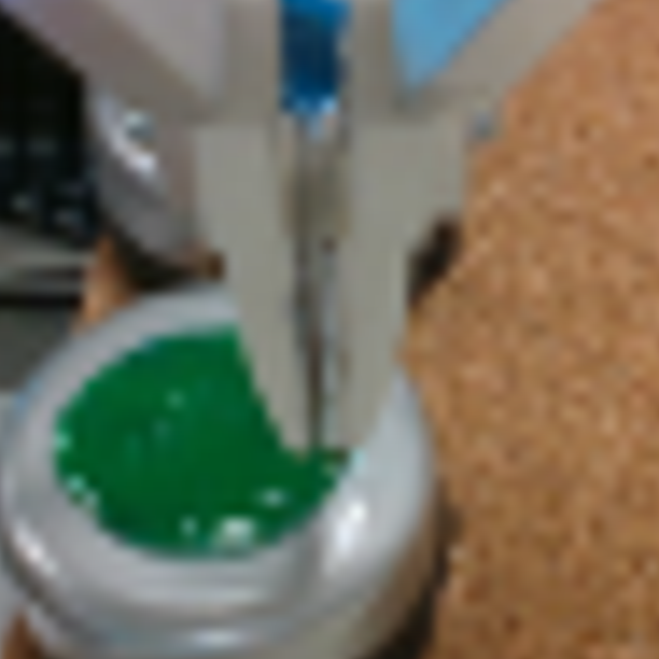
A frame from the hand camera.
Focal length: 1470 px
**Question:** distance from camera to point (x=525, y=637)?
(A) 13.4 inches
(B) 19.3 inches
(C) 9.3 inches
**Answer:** C

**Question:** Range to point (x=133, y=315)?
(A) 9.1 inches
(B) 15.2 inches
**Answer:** A

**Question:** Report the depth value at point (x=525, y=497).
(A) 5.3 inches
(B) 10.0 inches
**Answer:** B

